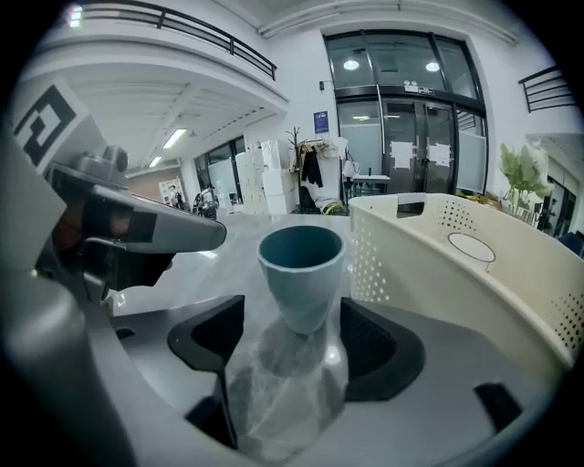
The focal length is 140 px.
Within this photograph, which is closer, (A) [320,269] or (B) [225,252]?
(A) [320,269]

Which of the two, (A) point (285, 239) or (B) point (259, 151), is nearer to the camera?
(A) point (285, 239)

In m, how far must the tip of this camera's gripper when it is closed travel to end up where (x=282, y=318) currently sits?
0.10

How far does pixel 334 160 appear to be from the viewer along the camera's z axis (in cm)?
263.5

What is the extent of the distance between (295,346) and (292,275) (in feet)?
0.36

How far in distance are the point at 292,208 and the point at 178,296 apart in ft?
10.26

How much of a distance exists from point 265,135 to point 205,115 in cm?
155.5

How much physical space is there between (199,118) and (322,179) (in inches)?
130.27

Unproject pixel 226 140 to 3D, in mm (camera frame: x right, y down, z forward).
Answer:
(-2046, -2865, 3649)

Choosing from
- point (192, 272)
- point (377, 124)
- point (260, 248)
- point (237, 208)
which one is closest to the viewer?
point (260, 248)

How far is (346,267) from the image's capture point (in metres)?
0.26

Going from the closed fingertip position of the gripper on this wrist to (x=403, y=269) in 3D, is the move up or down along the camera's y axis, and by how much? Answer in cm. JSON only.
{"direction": "up", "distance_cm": 2.6}

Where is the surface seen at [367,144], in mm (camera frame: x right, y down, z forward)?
(1592, -1842, 2412)

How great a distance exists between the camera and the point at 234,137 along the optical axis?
3453 mm

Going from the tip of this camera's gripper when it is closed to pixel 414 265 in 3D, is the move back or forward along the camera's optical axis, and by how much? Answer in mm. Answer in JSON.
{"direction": "back", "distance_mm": 36}

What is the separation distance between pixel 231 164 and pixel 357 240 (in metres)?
5.12

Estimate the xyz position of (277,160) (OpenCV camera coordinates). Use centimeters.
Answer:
(-29.3, -149.5, 271.4)

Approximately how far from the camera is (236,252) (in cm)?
35.5

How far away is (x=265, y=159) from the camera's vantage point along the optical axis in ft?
9.23

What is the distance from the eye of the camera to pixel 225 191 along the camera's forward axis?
4294 millimetres

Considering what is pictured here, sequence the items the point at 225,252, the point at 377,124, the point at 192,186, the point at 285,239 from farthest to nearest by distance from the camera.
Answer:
the point at 192,186
the point at 377,124
the point at 225,252
the point at 285,239

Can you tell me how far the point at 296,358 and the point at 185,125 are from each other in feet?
14.70

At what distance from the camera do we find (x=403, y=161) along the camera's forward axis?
2184 millimetres

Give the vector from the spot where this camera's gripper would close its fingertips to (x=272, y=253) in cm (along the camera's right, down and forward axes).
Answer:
(-1.4, -3.0, 3.9)

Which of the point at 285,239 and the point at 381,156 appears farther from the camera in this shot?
the point at 381,156

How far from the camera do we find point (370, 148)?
2.42 meters

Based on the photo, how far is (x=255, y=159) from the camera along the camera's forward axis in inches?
114.61
